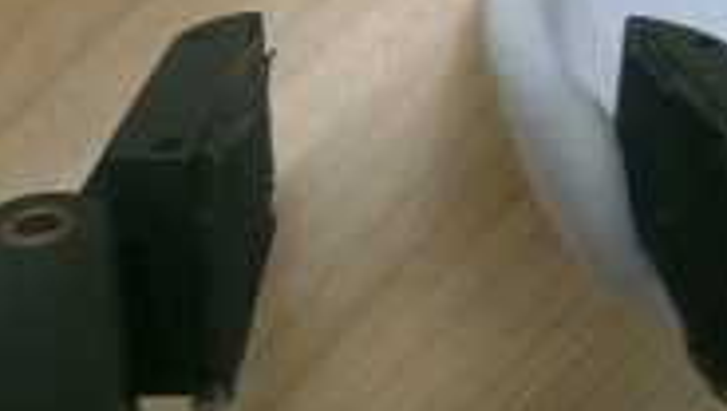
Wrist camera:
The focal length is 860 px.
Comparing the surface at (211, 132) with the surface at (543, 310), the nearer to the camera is the surface at (211, 132).
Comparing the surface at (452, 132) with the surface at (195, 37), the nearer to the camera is the surface at (195, 37).
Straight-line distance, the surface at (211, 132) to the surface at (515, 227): 7 cm.
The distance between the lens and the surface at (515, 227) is 13 cm.
